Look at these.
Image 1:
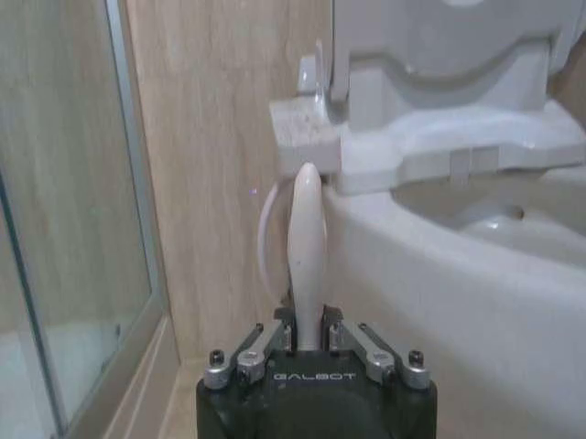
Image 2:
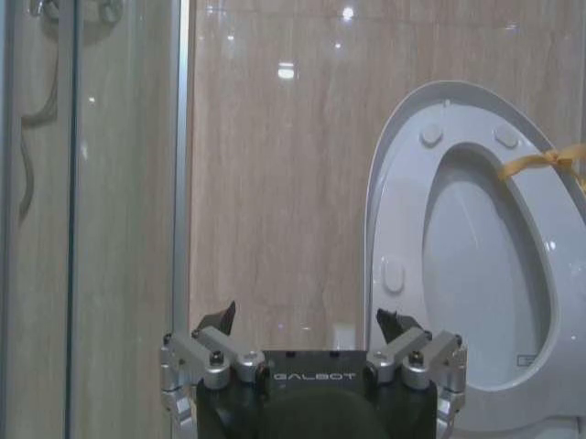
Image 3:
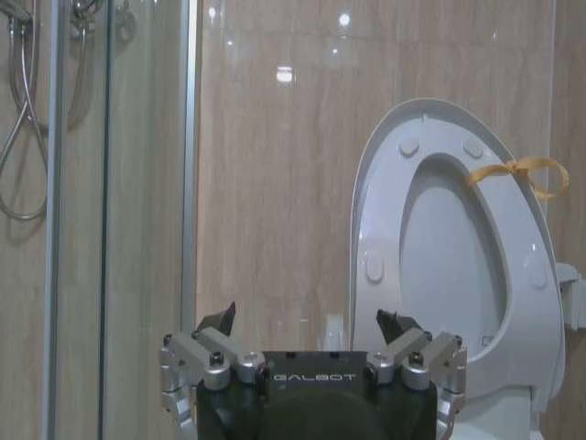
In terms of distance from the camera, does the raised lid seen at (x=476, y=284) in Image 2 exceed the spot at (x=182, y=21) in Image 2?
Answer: No.
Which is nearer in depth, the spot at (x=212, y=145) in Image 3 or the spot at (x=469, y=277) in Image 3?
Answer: The spot at (x=469, y=277) in Image 3 sits closer.
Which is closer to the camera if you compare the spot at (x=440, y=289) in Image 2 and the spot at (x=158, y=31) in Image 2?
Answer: The closer one is the spot at (x=440, y=289) in Image 2.
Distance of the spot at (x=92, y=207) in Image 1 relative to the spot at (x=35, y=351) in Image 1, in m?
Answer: Roughly 0.233 m in a straight line.
